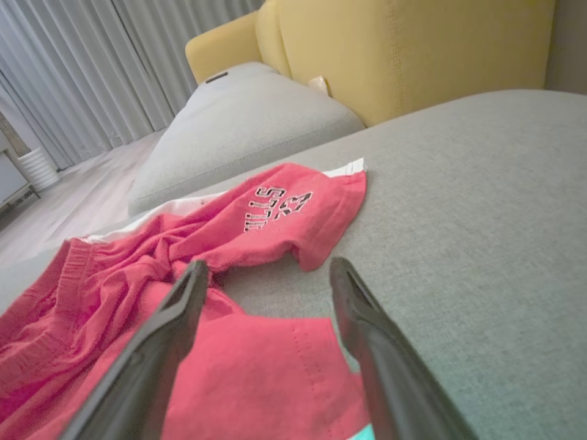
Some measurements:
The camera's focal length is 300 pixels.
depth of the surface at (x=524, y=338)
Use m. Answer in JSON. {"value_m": 0.143}
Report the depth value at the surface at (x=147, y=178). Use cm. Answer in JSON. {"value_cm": 66.5}
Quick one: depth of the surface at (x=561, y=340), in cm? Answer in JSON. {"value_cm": 13.8}
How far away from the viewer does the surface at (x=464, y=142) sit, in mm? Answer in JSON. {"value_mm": 311}
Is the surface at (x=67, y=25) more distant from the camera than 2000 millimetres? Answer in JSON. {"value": true}
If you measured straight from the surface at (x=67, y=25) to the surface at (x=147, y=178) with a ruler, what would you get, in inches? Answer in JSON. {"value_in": 139.8}
